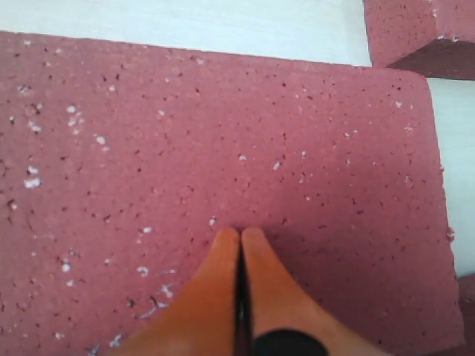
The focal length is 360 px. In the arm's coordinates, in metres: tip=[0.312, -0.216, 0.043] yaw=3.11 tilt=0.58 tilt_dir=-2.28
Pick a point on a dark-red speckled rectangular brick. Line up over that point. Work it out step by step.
Dark-red speckled rectangular brick: at (141, 148)
Going straight down, the gripper lands at: (240, 258)
Offset right in the picture: about -0.032 m
Offset up in the picture: about 0.036 m
Picture right, in the arm's axes = (cos(yaw), sin(yaw)) = (cos(3.11), sin(3.11)) = (-1.000, 0.032)
Picture up, in the arm's axes = (-sin(yaw), cos(yaw)) = (-0.032, -1.000)
Move = offset right * picture right + offset up * picture up = -0.032 * (-1.000, 0.032) + 0.036 * (-0.032, -1.000) = (0.031, -0.037) m
Target = tip + move = (0.312, -0.216) + (0.031, -0.037) = (0.343, -0.253) m
Distance to move = sqrt(0.031^2 + (-0.037)^2) = 0.048 m
Lined up already (within 0.02 m)? 0.048 >= 0.02, so no
